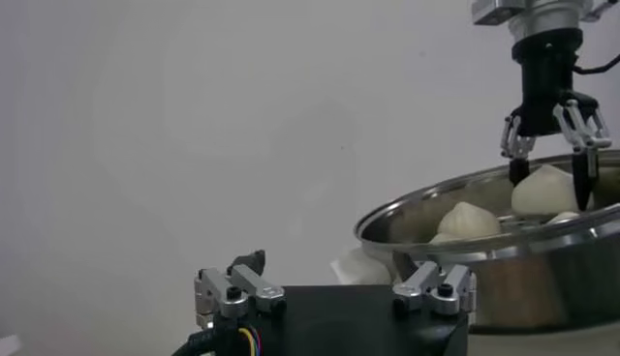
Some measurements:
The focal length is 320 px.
Question: Range to point (61, 24)?
(A) 24 inches
(B) 12 inches
(C) 47 inches
Answer: A

Question: Report the depth value at point (242, 38).
(A) 12 inches
(B) 107 inches
(C) 52 inches
(D) 25 inches
Answer: D

Question: Estimate the camera's range to point (25, 306).
(A) 25 inches
(B) 37 inches
Answer: A

Question: I want the one farther from the camera, point (556, 40) or point (219, 251).
(A) point (556, 40)
(B) point (219, 251)
Answer: B

Question: Tell me the distance from the viewpoint to point (321, 232).
(A) 47 inches
(B) 26 inches
(C) 14 inches
(D) 86 inches
Answer: B

Question: Give the 3D distance separating point (28, 239) and point (556, 40).
(A) 21 inches
(B) 36 inches
(C) 61 inches
(D) 13 inches
Answer: B

Question: What's the length of the vector from point (219, 251) to point (242, 38)?
(A) 9 inches
(B) 17 inches
(C) 32 inches
Answer: B

Question: Calculate the distance from point (61, 24) to point (321, 232).
(A) 44 inches
(B) 26 inches
Answer: B

